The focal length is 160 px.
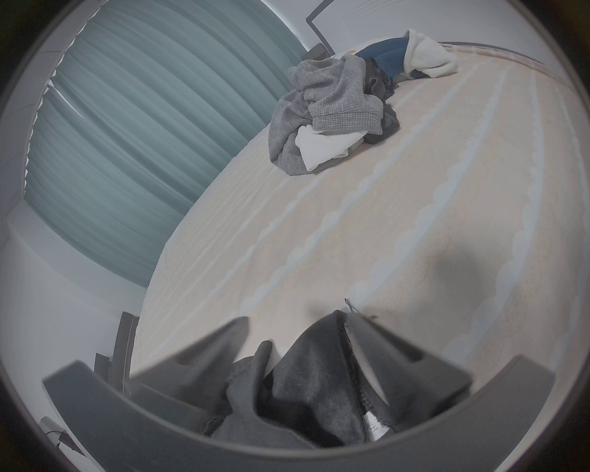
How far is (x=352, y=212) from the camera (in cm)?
15.6

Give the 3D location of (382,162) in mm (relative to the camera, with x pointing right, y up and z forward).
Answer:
(105, 87, 164)

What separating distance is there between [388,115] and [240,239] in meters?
0.299

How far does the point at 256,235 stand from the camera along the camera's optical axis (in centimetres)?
24.7

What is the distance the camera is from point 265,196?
11.86 inches

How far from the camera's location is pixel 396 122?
6.45 inches

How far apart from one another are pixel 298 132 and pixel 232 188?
348mm

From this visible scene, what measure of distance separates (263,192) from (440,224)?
293 mm

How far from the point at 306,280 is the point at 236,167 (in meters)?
0.732

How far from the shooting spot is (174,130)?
3.048 ft

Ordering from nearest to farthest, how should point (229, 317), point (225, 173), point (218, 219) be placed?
point (229, 317), point (218, 219), point (225, 173)

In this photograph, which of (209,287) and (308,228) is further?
(209,287)

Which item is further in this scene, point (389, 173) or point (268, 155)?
point (268, 155)

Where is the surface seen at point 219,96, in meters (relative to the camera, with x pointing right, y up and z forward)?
(-0.571, 1.070, 0.899)

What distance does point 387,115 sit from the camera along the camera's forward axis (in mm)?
162

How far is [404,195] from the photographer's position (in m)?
0.128

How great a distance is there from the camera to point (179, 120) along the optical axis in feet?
2.957

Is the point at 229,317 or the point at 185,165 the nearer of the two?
the point at 229,317

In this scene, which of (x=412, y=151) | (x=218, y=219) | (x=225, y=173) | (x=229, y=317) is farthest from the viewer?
(x=225, y=173)

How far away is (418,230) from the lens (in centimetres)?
10.6

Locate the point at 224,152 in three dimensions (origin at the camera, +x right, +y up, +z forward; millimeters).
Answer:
(-582, 705, 1185)

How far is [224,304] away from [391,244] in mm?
221

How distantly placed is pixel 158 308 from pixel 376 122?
0.782 m
